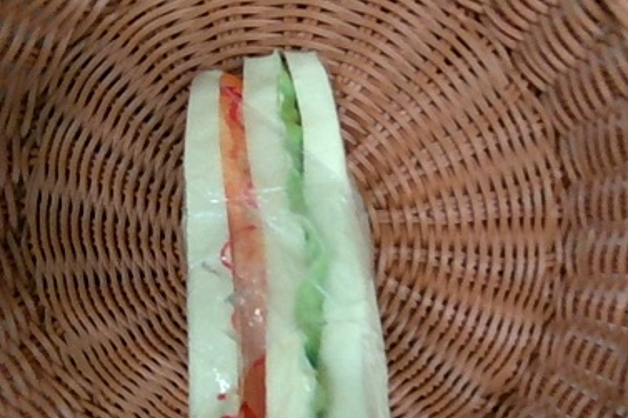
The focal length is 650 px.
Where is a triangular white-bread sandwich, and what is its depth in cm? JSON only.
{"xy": [284, 298], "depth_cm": 16.7}
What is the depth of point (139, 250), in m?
0.257
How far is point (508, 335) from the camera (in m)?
0.252
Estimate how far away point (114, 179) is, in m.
0.252
